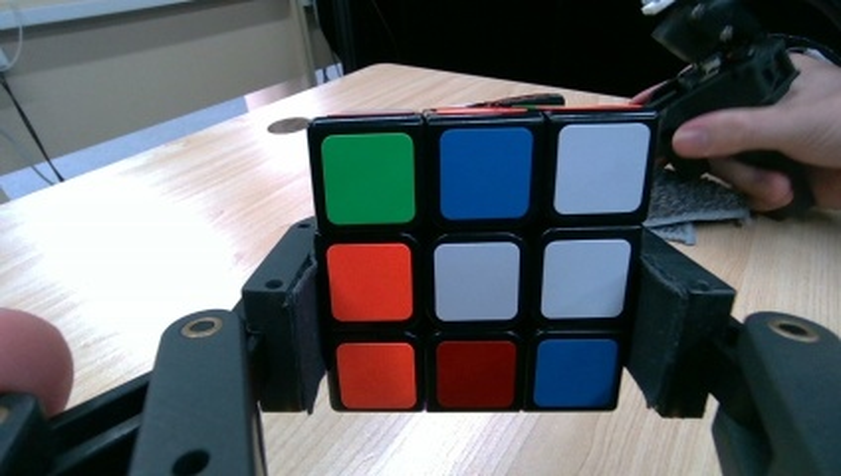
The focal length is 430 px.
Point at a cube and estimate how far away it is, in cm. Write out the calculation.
Pixel: (480, 264)
Opposite edges: (316, 259), (637, 259)
Apparent size = 637 - 316 = 321 px
Real size ~ 5.8 cm
Distance from the camera = focal length * real size / apparent size = 430 * 5.8 / 321 = 7.8 cm
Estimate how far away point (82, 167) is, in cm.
132.3
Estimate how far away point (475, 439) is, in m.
0.178
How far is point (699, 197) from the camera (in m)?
0.294
